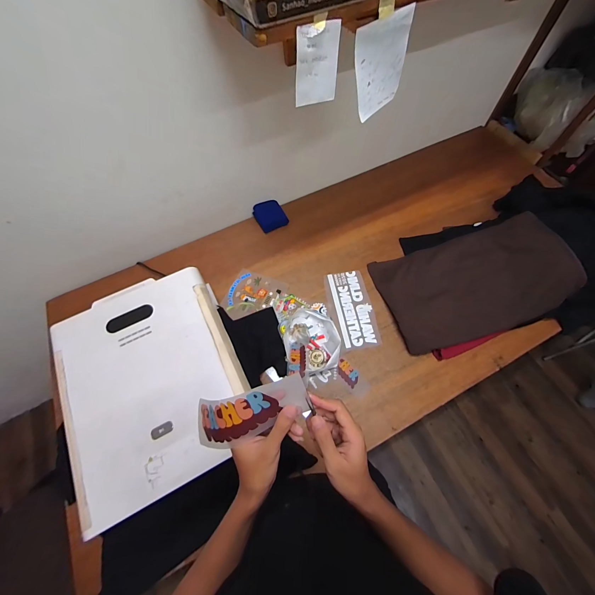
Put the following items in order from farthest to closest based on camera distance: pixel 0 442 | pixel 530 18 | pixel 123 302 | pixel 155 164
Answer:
1. pixel 0 442
2. pixel 530 18
3. pixel 155 164
4. pixel 123 302

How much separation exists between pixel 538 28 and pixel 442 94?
366 millimetres

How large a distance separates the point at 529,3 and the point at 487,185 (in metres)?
0.579

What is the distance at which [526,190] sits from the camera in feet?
3.354

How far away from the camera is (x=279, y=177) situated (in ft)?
3.432

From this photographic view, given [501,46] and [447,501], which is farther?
[447,501]

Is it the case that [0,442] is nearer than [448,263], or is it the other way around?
[448,263]

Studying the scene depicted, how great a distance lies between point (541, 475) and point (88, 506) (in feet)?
6.328

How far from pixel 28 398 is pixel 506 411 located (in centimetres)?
265.9

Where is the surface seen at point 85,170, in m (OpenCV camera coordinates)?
(-0.550, -0.330, 0.702)

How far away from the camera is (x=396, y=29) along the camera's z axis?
18.67 inches

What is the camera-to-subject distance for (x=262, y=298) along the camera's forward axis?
932 mm

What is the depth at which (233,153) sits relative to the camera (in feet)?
3.068

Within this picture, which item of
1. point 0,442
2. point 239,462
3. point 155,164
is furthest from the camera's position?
point 0,442

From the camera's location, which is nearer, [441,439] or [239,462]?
[239,462]

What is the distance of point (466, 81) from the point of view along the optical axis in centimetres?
110.4

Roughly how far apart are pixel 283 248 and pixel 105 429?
2.467ft

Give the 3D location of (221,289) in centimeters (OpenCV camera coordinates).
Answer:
(-26.5, -2.9, 94.5)

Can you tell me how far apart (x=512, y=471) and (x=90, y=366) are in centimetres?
189.7

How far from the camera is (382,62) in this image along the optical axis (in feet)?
1.665

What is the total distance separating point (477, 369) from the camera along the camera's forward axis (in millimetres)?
817

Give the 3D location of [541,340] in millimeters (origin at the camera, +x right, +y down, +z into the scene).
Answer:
(762, 134, 845)

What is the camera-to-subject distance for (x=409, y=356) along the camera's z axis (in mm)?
835
